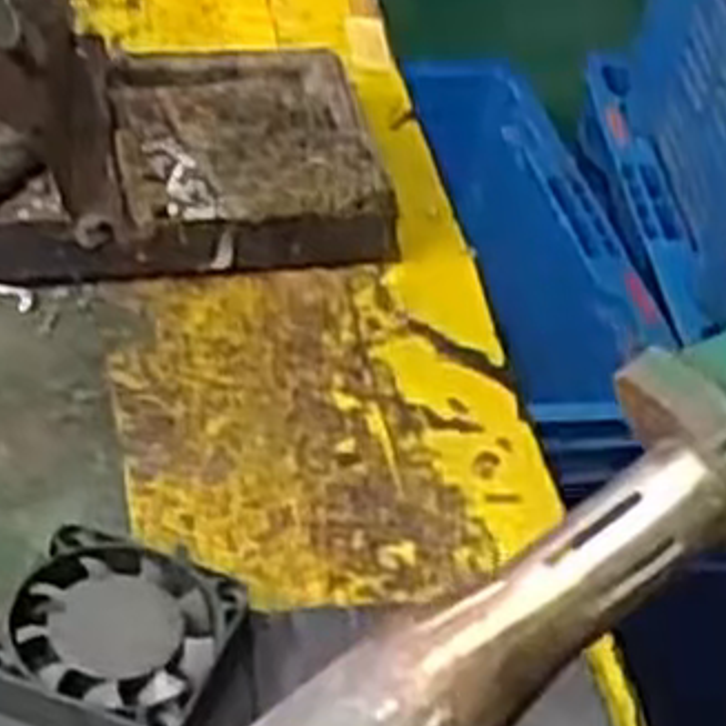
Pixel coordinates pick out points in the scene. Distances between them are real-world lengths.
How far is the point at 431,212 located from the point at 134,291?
8.2cm

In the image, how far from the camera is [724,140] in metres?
1.153

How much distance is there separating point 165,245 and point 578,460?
0.659 meters

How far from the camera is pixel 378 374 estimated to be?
379mm

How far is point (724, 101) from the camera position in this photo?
1.139 metres

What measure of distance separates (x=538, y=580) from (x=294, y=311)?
196 millimetres

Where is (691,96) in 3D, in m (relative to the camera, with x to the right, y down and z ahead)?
(0.223, -0.182, 1.154)

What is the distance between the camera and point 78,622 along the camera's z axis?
0.299 meters

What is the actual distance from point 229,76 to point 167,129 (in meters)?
0.030

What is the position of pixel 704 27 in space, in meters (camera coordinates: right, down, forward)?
(0.230, -0.227, 1.144)

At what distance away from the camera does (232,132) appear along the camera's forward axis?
40.7cm

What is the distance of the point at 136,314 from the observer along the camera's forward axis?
38.6 centimetres

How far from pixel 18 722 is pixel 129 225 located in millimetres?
135

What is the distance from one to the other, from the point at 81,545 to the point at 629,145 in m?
0.933

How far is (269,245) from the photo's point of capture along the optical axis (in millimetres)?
392

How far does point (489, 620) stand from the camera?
201 mm

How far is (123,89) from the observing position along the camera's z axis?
16.76 inches

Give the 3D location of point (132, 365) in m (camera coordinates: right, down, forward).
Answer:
(-0.052, 0.001, 0.373)
